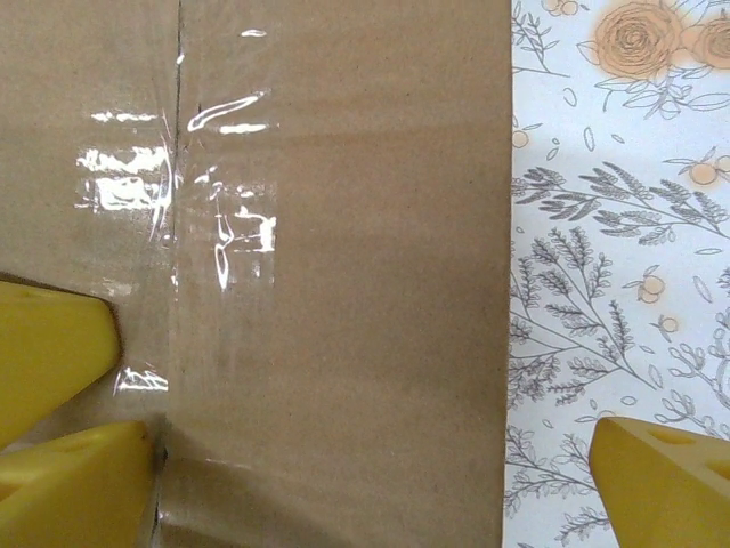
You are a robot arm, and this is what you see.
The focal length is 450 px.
Which one is more in the foreground, point (607,360) or point (24,483)?
Answer: point (24,483)
Please report the distance between the lens and point (359,80). A rough figure will do.
Answer: approximately 8 centimeters
How far back from the lens is point (157,329)? A rough figure will do.
Answer: approximately 9 centimeters
What's the range from the camera to point (496,317)? A rough figure will do.
Answer: approximately 7 centimeters
Tell me the distance from the viewpoint to point (345,338). A rough figure will do.
Answer: approximately 8 centimeters
Tell me the distance from the camera to point (269,295). A rough figure will do.
Answer: approximately 8 centimeters
Next, the distance between point (24,483) and point (157,329). A rough figure will do.
Answer: approximately 3 centimeters
